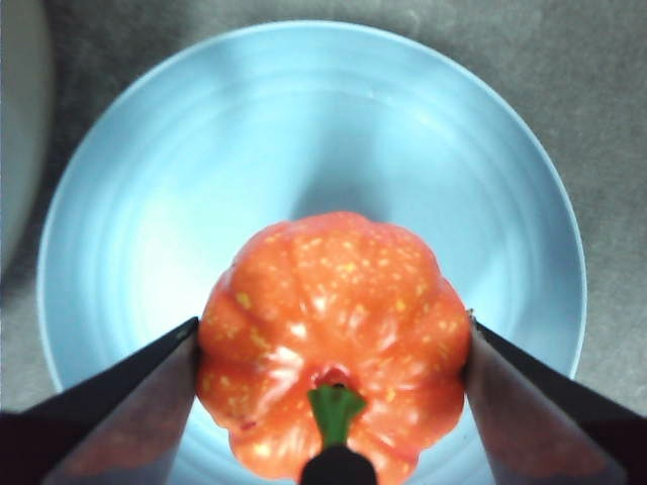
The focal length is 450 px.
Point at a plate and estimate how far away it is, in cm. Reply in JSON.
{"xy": [303, 121], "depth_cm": 18.7}
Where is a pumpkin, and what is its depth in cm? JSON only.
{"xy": [333, 333], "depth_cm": 10.3}
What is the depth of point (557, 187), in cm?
16.4
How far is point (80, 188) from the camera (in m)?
0.173
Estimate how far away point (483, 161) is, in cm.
17.9
